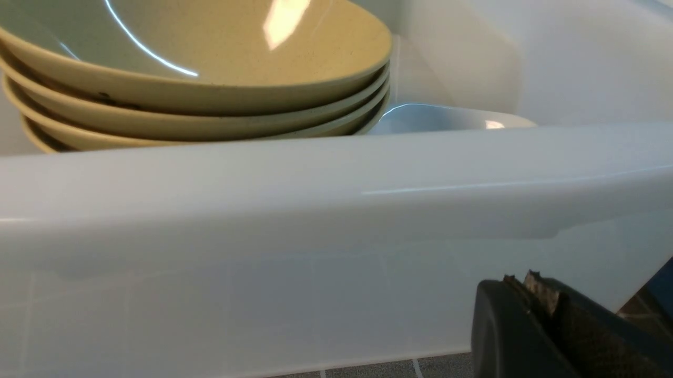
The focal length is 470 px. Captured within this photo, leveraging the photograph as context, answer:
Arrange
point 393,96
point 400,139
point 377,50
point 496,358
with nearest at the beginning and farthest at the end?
point 496,358, point 400,139, point 377,50, point 393,96

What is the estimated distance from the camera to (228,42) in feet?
1.174

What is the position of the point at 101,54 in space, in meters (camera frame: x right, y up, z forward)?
(-0.153, 0.091, 0.308)

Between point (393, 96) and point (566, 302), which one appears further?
point (393, 96)

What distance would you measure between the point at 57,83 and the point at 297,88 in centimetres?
10.5

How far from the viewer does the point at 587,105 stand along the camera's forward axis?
300mm

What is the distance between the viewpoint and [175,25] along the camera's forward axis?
1.144ft

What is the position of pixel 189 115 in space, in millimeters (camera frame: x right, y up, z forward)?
(-64, 34, 205)

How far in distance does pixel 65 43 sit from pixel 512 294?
0.961 ft

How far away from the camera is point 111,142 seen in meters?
0.209

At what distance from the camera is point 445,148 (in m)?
0.144

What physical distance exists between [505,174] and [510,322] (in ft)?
0.187

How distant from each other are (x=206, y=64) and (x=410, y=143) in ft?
0.834

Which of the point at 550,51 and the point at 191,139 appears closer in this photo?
the point at 191,139

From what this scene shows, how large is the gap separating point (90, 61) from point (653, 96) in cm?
32.5

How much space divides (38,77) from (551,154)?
215 mm

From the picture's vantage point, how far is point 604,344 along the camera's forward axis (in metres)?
0.087

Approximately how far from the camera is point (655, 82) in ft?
0.811

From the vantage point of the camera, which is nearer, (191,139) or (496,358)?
(496,358)

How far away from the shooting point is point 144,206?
126 millimetres

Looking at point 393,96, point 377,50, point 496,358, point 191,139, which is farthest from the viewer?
point 393,96

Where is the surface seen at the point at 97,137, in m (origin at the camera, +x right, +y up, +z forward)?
(-0.106, 0.025, 0.210)

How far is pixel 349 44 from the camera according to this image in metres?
0.322
